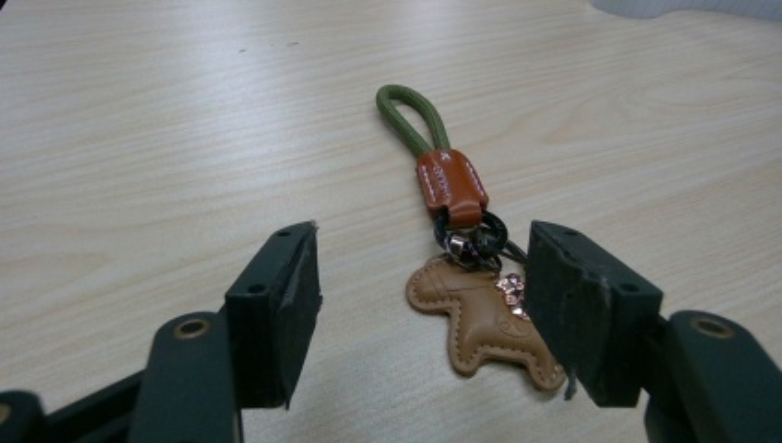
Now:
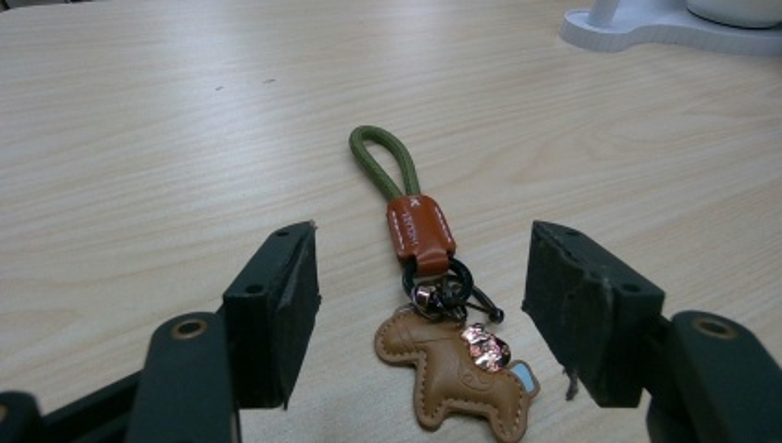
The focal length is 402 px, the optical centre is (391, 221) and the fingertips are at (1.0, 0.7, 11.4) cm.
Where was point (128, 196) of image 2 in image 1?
[153, 150]
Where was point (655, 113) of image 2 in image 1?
[693, 78]
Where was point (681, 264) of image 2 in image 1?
[724, 224]
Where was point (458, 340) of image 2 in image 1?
[493, 289]
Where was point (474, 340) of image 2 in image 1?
[510, 290]
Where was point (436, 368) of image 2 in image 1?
[471, 316]
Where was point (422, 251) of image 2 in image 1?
[454, 203]
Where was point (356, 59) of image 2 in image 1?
[381, 25]
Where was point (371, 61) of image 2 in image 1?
[396, 26]
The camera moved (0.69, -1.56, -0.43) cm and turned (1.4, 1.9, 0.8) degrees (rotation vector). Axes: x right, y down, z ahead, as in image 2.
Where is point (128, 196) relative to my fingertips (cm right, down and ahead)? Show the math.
Same point in image 1: (153, 150)
Lens distortion: small
Corrected for the turn = (153, 150) rotated by (-1.4, -1.9, -0.8) degrees = (135, 162)
Disparity in y = 162 - 196 = -34 px
Pixels from centre = 162 - 221 = -59 px
Depth = (focal length × move down - pixels from centre × move ahead) / disparity = (402 × (-1.56) - (-59) × (-0.43)) / (-34) = (-627.12 - 25.37) / (-34) = -652.49 / (-34) = 19.2 cm
Right of the camera = (x - centre x) × depth / focal length = (128 - 391) × 19.2 / 402 = -12.6 cm
Down from the camera = (y - centre y) × depth / focal length = (196 - 221) × 19.2 / 402 = -1.2 cm
From the fingertips = (right, down, depth) - fingertips = (-12.6, -1.2, 19.2) - (1.0, 0.7, 11.4) = (-13.6, -1.9, 7.8) cm
If I closed now, would that point be between the fingertips? no
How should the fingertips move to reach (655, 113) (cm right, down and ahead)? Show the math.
Same point in image 1: (693, 78)
Lens distortion: small
Corrected for the turn = (693, 78) rotated by (-1.4, -1.9, -0.8) degrees = (668, 88)
Disparity in y = 88 - 113 = -25 px
Pixels from centre = 88 - 221 = -133 px
Depth = (focal length × move down - pixels from centre × move ahead) / disparity = (402 × (-1.56) - (-133) × (-0.43)) / (-25) = (-627.12 - 57.19) / (-25) = -684.31 / (-25) = 27.4 cm
Right of the camera ≈ 18.2 cm
Down from the camera ≈ -7.5 cm
From the fingertips = (right, down, depth) - fingertips = (18.2, -7.5, 27.4) - (1.0, 0.7, 11.4) = (17.2, -8.2, 16.0) cm
If I closed now, would that point be between the fingertips? no
